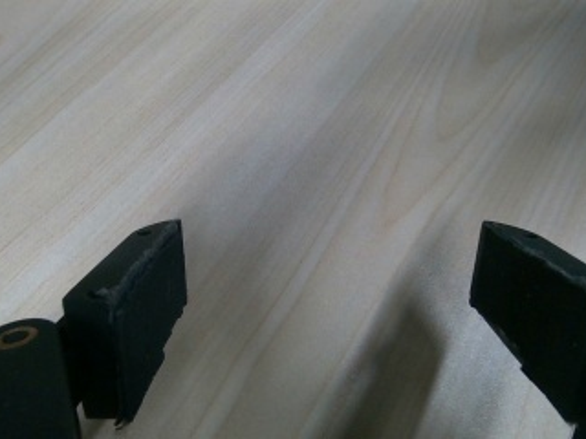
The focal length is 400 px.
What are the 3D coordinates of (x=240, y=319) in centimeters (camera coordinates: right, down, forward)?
(-1.5, 3.0, 11.8)

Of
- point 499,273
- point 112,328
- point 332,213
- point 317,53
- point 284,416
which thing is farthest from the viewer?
point 317,53

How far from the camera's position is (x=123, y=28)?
163mm

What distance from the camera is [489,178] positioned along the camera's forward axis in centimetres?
13.7

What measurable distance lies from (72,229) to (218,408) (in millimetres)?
73

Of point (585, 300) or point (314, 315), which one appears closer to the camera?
point (585, 300)

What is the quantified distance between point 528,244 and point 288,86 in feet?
0.340

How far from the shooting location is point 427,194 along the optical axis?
135mm

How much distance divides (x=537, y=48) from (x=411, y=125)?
6.9 cm

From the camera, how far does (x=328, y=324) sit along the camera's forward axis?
11.7cm

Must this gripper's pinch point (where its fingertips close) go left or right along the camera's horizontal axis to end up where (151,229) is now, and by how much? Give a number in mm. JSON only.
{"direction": "left", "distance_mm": 42}

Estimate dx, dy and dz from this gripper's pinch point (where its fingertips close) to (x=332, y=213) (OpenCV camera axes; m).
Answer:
(0.003, -0.010, 0.018)

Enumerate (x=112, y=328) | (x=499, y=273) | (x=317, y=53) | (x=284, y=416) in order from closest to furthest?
1. (x=112, y=328)
2. (x=499, y=273)
3. (x=284, y=416)
4. (x=317, y=53)

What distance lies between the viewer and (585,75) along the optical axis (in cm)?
15.6

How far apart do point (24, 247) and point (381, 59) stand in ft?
0.474

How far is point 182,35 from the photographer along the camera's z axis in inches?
6.39

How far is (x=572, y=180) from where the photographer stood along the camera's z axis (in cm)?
13.8

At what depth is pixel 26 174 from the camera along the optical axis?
136mm

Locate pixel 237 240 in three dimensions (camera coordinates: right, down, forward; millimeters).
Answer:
(-18, 7, 128)

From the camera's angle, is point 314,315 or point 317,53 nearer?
point 314,315

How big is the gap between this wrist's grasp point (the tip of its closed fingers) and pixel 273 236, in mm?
22

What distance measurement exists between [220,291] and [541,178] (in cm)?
11.6

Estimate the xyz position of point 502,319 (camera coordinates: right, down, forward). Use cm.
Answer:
(4.5, 2.2, 8.5)

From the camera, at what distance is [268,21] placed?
0.544 ft

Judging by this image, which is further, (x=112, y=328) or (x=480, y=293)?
(x=480, y=293)

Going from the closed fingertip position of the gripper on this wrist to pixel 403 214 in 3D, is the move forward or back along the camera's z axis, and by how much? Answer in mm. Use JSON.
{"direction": "forward", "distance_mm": 18}

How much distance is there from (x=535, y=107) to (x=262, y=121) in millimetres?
104
